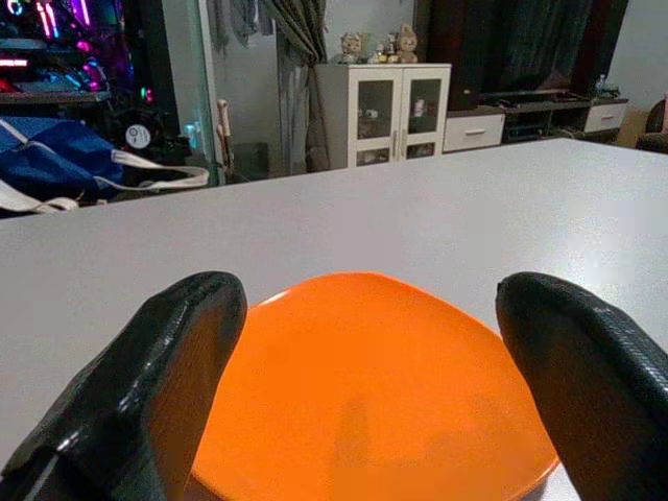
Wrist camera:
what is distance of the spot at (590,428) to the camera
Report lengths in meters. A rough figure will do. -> 0.07 m
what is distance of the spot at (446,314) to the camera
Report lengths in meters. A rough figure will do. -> 0.35 m
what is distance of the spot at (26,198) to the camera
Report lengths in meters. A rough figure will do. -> 0.68 m
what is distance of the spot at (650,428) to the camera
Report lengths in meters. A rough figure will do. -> 0.06 m
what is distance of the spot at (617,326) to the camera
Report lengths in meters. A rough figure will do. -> 0.07 m
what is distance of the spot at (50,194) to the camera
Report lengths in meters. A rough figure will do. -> 0.75 m
